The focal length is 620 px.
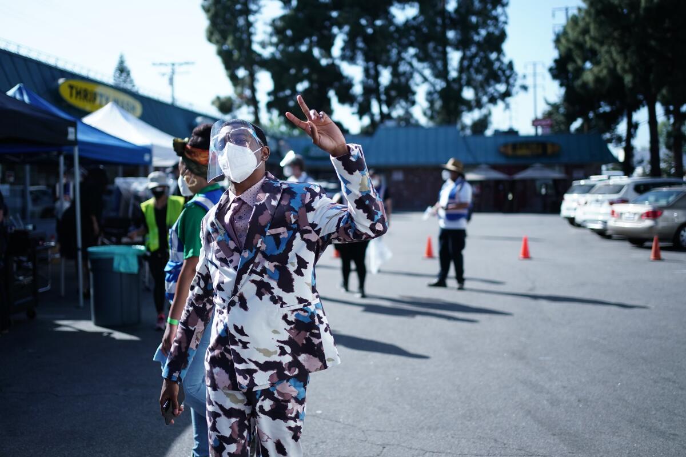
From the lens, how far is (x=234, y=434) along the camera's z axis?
2416 millimetres

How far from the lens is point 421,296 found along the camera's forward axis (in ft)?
30.9

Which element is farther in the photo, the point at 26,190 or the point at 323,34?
the point at 323,34

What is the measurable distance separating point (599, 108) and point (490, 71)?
38.7ft

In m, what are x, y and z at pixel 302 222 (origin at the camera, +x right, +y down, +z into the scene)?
(-0.15, -0.02, 2.38)

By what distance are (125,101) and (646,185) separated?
17109mm

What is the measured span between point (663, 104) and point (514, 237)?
52.3 ft

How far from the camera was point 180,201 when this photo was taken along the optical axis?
6.04 meters

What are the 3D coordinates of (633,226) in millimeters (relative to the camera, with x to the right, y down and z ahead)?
(7316, -50, 15711)

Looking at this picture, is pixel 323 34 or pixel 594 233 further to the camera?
pixel 323 34

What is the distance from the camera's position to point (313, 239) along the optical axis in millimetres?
2400

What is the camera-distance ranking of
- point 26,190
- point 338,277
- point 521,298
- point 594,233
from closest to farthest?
point 521,298
point 338,277
point 26,190
point 594,233

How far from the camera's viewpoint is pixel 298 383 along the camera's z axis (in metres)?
2.39

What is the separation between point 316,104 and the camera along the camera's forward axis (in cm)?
4566

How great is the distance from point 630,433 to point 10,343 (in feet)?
19.5

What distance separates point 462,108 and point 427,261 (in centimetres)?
3676

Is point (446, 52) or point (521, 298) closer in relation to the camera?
point (521, 298)

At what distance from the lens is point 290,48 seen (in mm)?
43906

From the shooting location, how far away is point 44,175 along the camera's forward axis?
17703 millimetres

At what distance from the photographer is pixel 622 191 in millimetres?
18500

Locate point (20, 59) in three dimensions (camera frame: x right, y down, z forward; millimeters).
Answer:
(-8578, -4491, 16562)

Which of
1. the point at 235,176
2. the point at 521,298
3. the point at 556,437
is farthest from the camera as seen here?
the point at 521,298

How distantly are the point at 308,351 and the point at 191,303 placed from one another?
611 mm
